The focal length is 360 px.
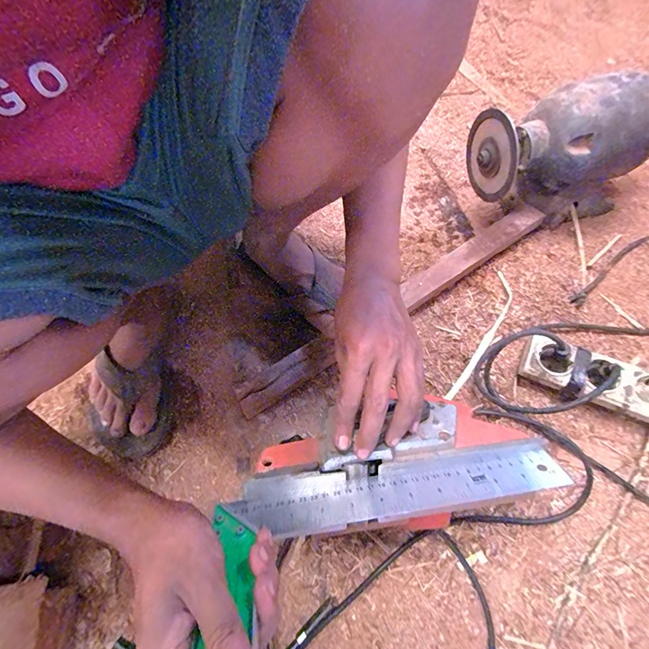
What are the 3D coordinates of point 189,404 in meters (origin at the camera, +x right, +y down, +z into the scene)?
(-0.198, 0.117, 0.525)

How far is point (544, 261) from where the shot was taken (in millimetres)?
587

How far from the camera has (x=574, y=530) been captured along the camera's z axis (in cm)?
41.3

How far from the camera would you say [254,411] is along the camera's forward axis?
19.21 inches

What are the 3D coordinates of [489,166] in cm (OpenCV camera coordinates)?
(24.2, -23.2, 52.4)

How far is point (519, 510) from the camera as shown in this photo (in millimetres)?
424

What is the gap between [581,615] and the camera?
38.2cm

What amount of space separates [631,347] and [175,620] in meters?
0.635

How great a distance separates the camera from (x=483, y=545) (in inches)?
16.20

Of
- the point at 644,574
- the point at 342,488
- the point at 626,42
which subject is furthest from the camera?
the point at 626,42

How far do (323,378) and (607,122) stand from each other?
0.514 meters

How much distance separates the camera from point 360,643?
0.386 metres

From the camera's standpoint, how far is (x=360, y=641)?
0.386 meters

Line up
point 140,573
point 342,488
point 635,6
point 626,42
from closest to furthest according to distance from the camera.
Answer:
point 140,573
point 342,488
point 626,42
point 635,6

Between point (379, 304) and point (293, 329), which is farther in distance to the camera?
point (293, 329)

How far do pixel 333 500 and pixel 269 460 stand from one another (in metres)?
0.073

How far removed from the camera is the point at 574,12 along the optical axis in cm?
100.4

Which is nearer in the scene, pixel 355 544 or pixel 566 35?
pixel 355 544

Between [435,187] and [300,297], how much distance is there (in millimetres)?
369

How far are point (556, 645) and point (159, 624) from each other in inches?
16.12

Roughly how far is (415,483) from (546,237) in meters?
0.507

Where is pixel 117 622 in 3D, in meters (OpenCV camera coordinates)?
(-0.241, 0.347, 0.416)

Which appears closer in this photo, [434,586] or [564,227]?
[434,586]
